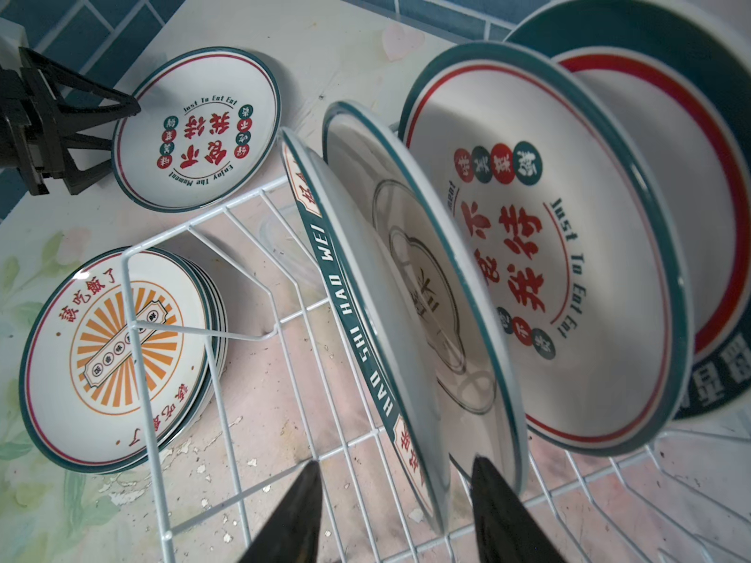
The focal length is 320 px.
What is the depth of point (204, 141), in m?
0.35
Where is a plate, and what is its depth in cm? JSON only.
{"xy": [543, 182], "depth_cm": 12.3}
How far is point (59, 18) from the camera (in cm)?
38.5
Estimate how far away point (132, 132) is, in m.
0.35
